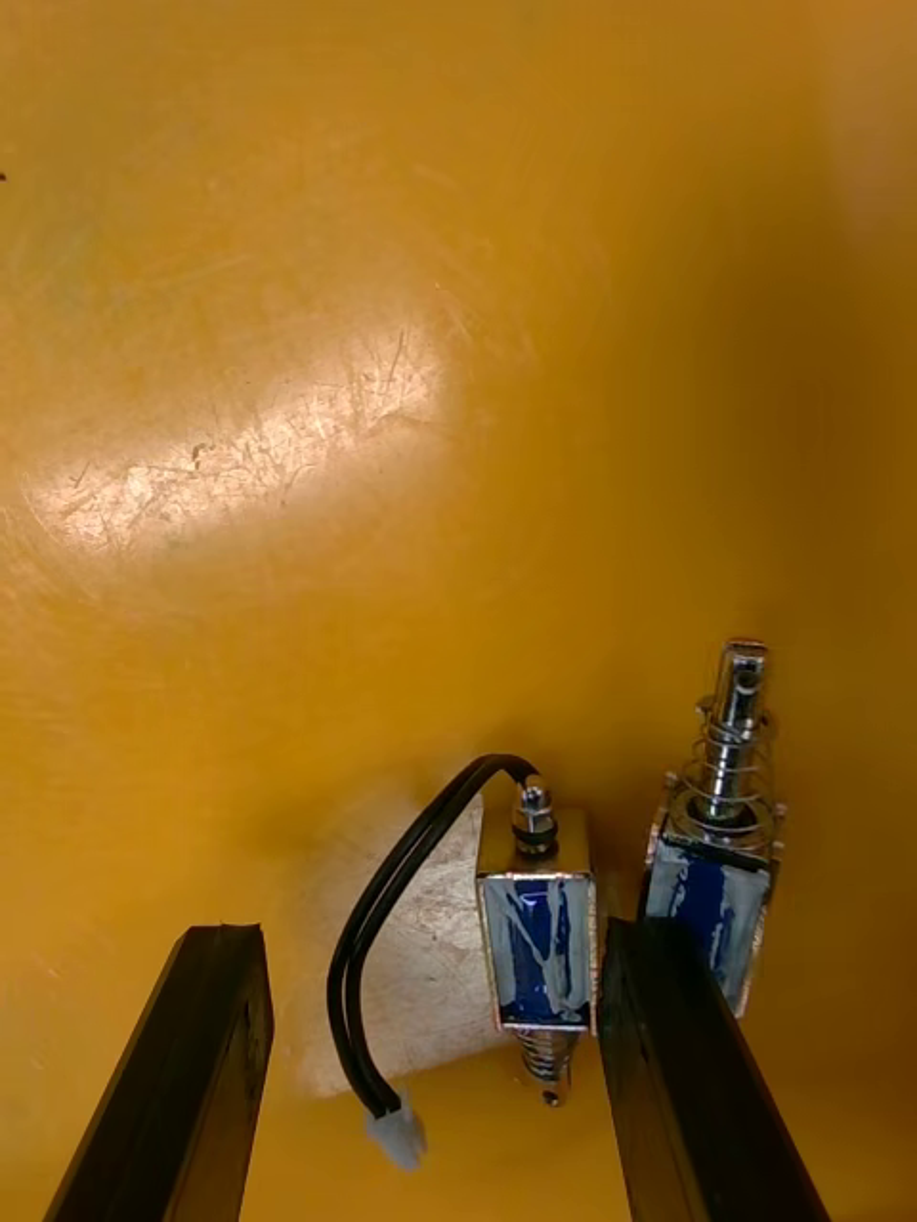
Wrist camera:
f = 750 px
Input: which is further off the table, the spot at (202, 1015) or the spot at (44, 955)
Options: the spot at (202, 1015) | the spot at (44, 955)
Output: the spot at (202, 1015)
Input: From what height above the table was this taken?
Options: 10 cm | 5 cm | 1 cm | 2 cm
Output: 10 cm
